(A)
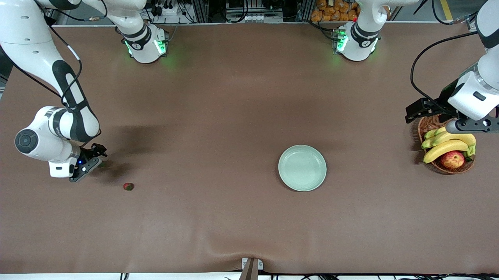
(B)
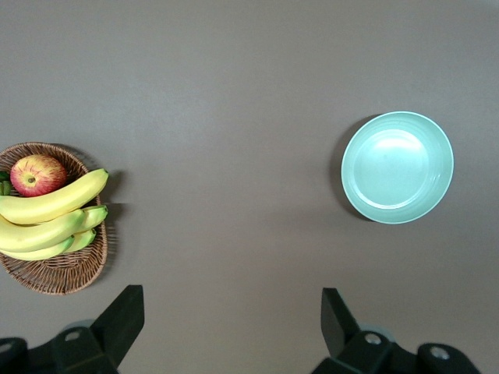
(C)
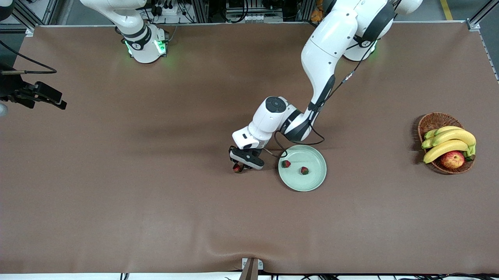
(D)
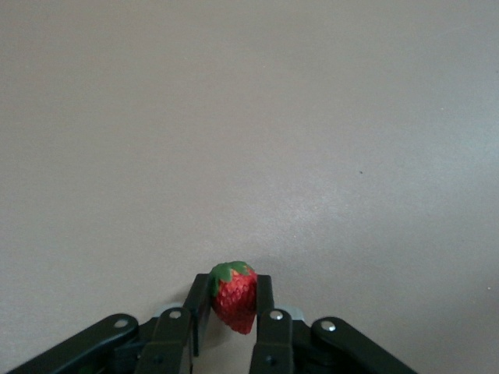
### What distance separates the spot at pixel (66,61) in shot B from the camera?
Depth: 515 mm.

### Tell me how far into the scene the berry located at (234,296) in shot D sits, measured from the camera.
Approximately 144 mm.

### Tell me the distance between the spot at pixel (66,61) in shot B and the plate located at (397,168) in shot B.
Close to 614 mm.

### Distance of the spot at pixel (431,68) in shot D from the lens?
Close to 316 mm.

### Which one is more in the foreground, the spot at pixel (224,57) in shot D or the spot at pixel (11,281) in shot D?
The spot at pixel (11,281) in shot D, I think.

